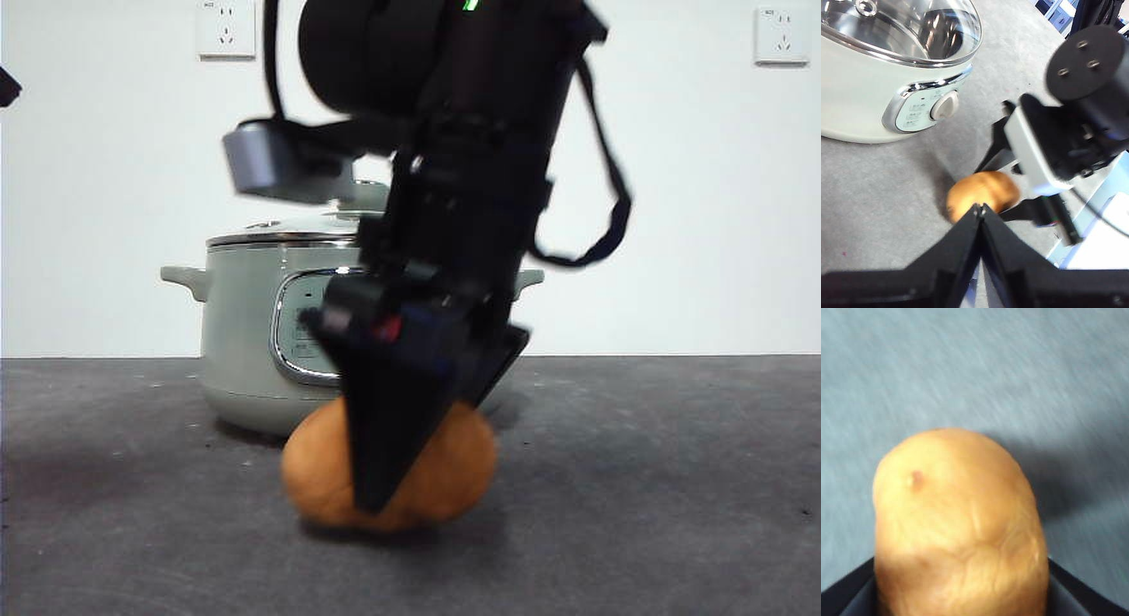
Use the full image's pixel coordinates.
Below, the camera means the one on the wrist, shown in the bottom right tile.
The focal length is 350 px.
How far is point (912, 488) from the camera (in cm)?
9.2
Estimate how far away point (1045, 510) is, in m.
0.150
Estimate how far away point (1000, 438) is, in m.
0.146
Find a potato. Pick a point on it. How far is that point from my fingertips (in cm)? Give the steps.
Where the fingertips would meet: at (969, 577), depth ≈ 12.3 cm
Potato: at (957, 541), depth ≈ 8.4 cm
Ahead = object depth - fingertip depth = 8.4 - 12.3 = -3.9 cm
Right of the fingertips ≈ -0.3 cm
Down from the fingertips ≈ -1.8 cm
Distance = √(ahead² + right² + down²) = √((-3.9)² + (-0.3)² + (-1.8)²) = 4.3 cm
